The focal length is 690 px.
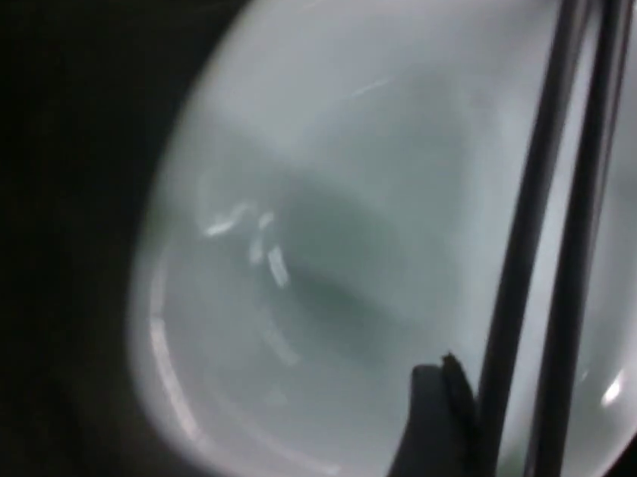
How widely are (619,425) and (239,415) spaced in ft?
0.32

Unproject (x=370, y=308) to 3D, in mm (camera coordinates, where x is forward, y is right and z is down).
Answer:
(171, 13, 17)

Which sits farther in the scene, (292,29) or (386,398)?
(386,398)

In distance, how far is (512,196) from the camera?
0.17 m

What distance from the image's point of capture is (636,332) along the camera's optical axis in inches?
6.78

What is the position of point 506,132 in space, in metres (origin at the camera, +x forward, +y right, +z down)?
(0.159, 0.044, -0.025)

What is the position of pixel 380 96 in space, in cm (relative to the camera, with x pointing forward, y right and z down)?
(15.2, 1.4, -3.2)

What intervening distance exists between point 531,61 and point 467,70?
0.047ft

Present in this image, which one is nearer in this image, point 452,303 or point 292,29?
point 292,29

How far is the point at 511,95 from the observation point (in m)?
0.15

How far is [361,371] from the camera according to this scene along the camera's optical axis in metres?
0.17

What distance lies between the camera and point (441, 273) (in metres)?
0.17

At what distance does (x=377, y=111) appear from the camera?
0.15 m

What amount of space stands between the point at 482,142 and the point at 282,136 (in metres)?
0.05

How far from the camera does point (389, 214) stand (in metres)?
0.17

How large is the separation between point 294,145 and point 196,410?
0.07m

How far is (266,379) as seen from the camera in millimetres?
168

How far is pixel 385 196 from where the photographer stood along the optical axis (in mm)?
163

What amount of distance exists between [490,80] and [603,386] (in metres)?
0.09

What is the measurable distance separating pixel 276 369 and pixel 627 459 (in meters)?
0.10

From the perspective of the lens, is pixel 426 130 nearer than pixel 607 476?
Yes
